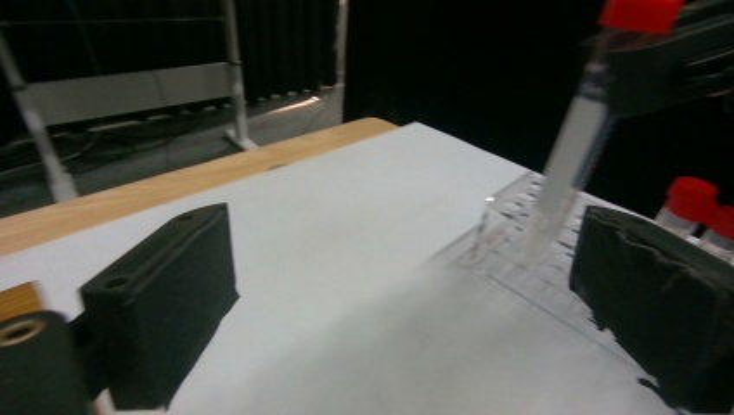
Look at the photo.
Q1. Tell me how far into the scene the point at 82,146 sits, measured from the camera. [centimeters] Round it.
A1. About 168 centimeters

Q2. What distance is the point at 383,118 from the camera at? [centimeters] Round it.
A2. About 158 centimeters

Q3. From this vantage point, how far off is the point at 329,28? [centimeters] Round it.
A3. About 242 centimeters

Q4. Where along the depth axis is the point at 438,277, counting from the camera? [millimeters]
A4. About 326 millimeters

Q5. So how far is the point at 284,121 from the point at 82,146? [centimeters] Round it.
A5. About 96 centimeters

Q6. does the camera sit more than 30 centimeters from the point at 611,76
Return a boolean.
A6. False

